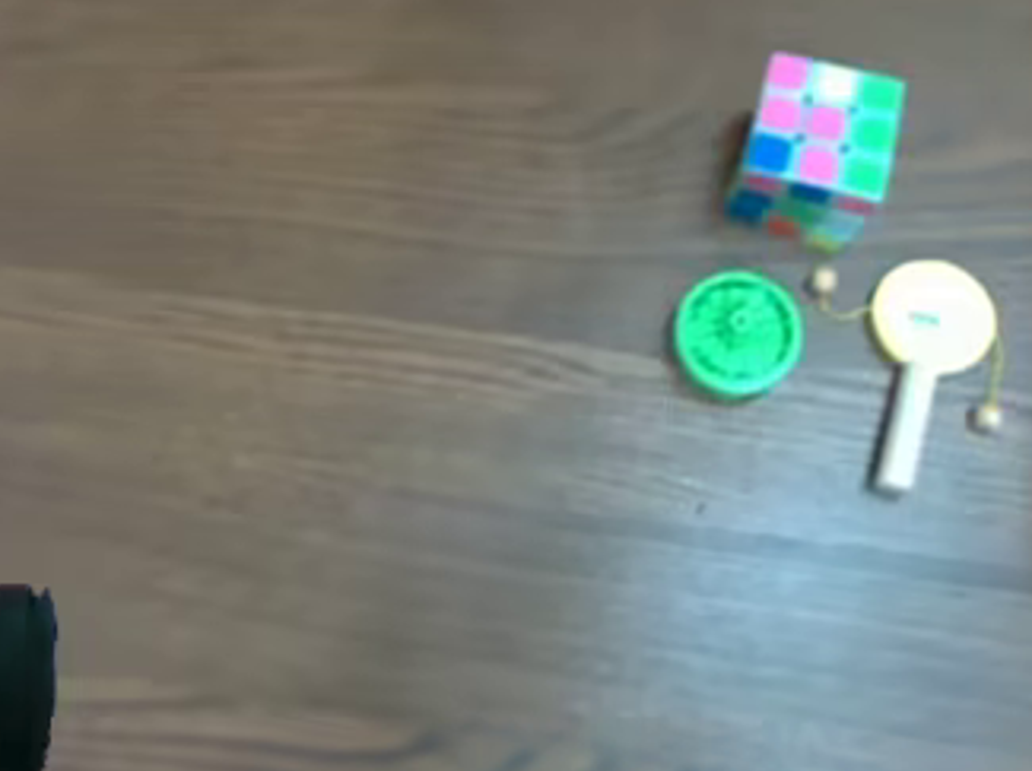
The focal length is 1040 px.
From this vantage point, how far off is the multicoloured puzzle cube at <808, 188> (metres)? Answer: Estimated at 0.412 m.
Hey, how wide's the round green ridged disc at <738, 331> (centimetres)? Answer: The round green ridged disc at <738, 331>: about 5.2 cm.
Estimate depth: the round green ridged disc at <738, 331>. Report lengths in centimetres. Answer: Looks like 42.4 cm.
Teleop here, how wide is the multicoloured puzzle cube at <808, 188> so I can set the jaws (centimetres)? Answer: About 5.8 cm.
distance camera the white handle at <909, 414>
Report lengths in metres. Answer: Close to 0.421 m.
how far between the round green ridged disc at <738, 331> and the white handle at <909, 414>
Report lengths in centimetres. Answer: Close to 7.8 cm.
